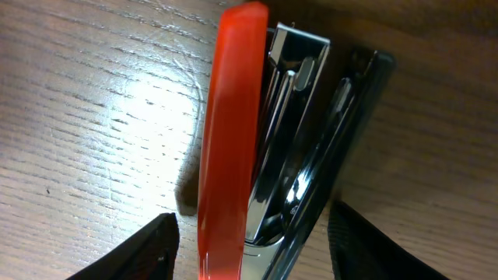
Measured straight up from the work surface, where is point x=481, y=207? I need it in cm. 0.0
